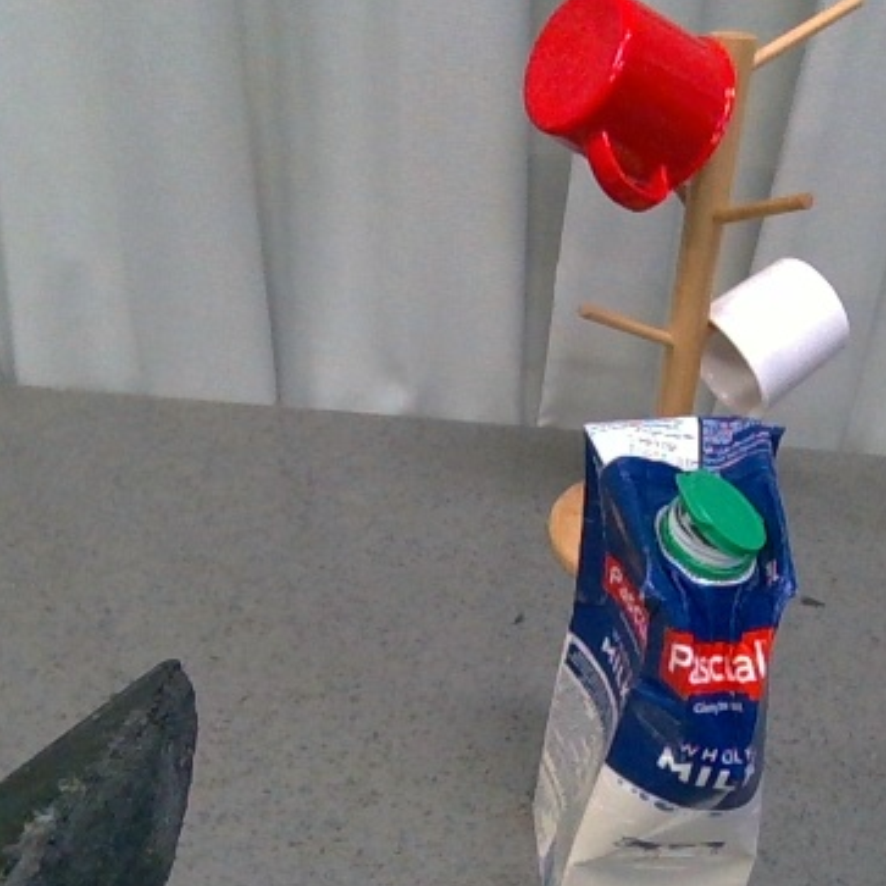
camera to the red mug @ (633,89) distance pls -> Approx. 40.7 cm
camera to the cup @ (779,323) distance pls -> Approx. 52.2 cm
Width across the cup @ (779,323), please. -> Approx. 8.5 cm
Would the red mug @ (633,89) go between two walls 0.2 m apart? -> Yes
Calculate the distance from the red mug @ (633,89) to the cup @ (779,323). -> Approx. 16.6 cm
